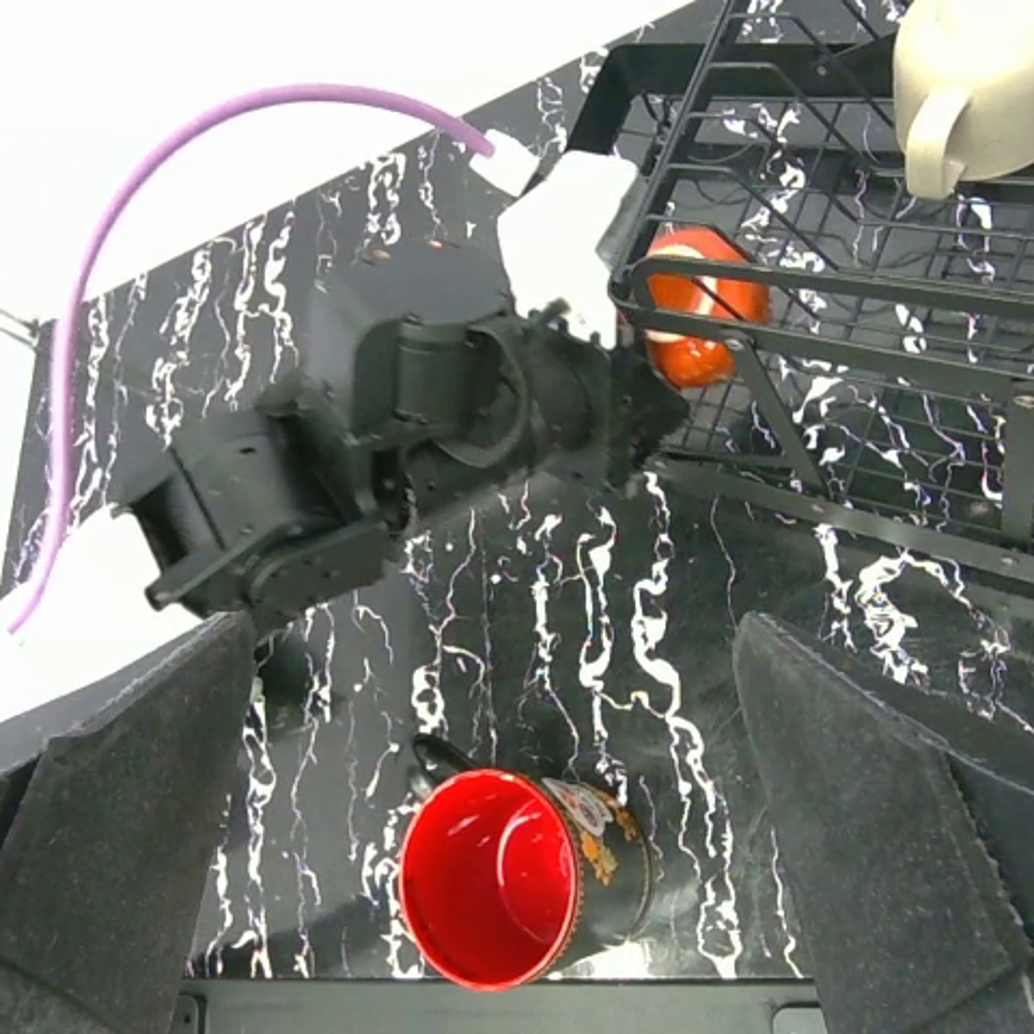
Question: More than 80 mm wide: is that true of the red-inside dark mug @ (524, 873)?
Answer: yes

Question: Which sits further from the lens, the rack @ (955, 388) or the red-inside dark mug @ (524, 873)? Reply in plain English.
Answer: Of the red-inside dark mug @ (524, 873) and the rack @ (955, 388), the camera is farther from the red-inside dark mug.

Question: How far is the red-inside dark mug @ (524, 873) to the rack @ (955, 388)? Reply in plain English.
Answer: Measured point to point, the red-inside dark mug @ (524, 873) and the rack @ (955, 388) are 35 cm apart.

